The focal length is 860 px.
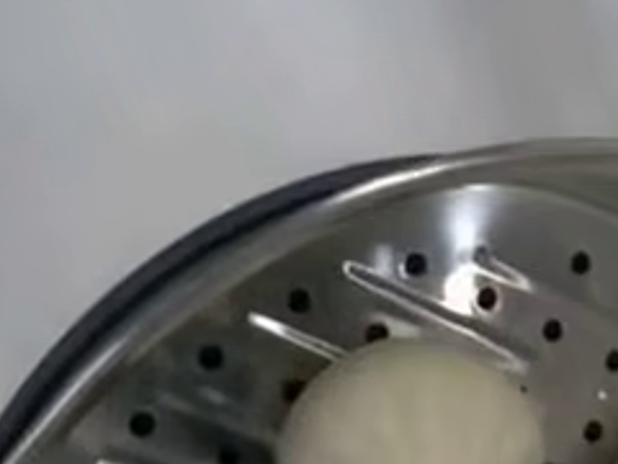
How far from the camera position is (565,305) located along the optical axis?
0.814 feet

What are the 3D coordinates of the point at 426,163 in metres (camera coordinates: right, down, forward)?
(0.023, -0.013, 0.164)

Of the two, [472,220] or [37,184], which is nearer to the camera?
[472,220]

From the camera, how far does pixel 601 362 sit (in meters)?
0.25

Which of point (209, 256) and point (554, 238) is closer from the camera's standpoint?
point (209, 256)

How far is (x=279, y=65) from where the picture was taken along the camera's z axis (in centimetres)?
38.9

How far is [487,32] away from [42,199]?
0.22 m

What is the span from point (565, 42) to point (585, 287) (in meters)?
0.21

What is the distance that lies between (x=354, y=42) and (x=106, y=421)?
0.775 ft

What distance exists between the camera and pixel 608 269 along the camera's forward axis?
0.25 metres

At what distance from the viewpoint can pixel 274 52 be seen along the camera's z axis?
15.31 inches

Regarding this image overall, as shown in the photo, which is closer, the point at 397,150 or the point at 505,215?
the point at 505,215

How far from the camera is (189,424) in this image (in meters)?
0.22

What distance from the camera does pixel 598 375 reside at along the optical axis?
0.824ft

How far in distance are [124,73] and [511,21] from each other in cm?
18.3

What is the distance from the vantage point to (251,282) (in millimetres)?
225

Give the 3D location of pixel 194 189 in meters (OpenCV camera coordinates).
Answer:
(-0.049, -0.018, 0.379)

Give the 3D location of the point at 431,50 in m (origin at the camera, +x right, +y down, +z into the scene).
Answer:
(0.059, -0.085, 0.405)

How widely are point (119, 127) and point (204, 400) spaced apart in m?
0.18

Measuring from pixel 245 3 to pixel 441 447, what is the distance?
0.777ft

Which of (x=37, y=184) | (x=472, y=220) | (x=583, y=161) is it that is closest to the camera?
(x=583, y=161)

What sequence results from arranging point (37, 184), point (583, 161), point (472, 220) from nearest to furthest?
point (583, 161)
point (472, 220)
point (37, 184)

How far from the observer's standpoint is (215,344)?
223 millimetres
